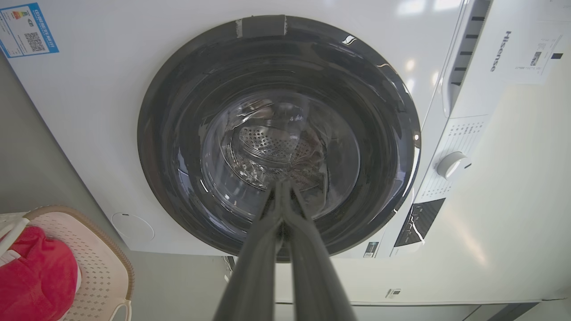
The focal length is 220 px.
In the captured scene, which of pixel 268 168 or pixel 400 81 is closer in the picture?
pixel 400 81

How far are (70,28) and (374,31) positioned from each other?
0.423 meters

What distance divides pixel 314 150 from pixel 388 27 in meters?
0.226

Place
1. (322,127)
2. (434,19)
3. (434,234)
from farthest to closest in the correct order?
(434,234), (322,127), (434,19)

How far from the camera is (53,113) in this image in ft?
1.197

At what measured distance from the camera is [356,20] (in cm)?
27.4

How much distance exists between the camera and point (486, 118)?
0.341 metres

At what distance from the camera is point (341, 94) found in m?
0.312

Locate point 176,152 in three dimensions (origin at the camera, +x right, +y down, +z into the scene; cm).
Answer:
(-18.4, -0.3, 37.0)

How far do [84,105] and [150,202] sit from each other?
227mm

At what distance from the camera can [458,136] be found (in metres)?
0.356

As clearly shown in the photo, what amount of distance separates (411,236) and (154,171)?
0.568 meters

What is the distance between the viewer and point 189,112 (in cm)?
33.5

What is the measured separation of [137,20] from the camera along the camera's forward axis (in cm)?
28.4

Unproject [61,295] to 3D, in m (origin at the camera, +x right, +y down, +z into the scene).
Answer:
(-0.378, 0.239, 0.343)

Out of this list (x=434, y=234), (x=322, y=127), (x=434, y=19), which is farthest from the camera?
(x=434, y=234)

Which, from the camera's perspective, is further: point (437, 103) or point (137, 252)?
point (137, 252)

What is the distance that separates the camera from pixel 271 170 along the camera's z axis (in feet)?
1.498

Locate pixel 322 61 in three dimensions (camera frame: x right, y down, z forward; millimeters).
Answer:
(51, -122, 283)

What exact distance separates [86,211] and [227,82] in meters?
0.466

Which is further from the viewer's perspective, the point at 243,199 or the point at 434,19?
the point at 243,199

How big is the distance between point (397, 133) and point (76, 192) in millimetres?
646

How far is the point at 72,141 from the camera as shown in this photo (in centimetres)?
39.4
